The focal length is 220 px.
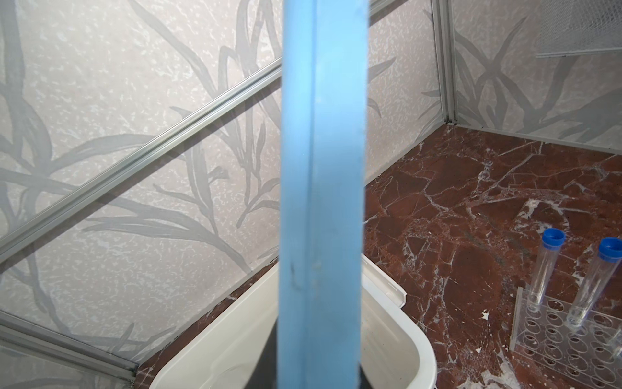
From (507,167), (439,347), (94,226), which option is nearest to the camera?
(439,347)

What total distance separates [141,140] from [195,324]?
0.462m

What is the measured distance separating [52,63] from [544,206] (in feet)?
2.917

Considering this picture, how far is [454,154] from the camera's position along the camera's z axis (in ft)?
1.953

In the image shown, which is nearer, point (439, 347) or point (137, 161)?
point (439, 347)

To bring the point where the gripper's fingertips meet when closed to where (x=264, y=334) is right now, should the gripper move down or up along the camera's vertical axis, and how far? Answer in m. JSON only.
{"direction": "down", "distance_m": 0.176}

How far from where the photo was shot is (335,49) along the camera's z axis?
44mm

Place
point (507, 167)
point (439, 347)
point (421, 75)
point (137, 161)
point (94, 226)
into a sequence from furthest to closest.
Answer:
1. point (421, 75)
2. point (507, 167)
3. point (94, 226)
4. point (137, 161)
5. point (439, 347)

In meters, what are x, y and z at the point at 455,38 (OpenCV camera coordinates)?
(0.408, -0.406, 0.610)

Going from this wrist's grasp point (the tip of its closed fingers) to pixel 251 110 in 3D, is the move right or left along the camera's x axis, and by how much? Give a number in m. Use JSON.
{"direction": "left", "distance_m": 0.135}

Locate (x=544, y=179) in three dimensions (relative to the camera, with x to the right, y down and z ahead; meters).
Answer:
(0.477, -0.028, 0.442)

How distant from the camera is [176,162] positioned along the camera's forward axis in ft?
1.575

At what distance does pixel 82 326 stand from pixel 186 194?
0.384m

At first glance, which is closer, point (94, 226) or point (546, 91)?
point (94, 226)

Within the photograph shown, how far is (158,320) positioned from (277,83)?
0.660 m

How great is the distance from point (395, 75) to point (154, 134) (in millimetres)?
627

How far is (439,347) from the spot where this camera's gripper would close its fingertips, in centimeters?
35.8

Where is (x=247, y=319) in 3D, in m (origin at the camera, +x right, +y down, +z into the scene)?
(-0.100, 0.190, 0.353)

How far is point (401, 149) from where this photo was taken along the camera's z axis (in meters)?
0.739

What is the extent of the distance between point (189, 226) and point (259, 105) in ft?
1.067

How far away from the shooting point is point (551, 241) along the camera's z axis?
23.2 cm

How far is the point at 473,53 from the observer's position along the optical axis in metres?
0.596

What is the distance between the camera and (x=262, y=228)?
0.629 m

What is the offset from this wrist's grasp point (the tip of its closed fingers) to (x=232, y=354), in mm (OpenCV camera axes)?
(-128, 197, 267)

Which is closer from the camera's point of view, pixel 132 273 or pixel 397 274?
pixel 397 274

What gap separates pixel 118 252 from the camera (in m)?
0.494

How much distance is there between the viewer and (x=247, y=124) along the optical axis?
514 mm
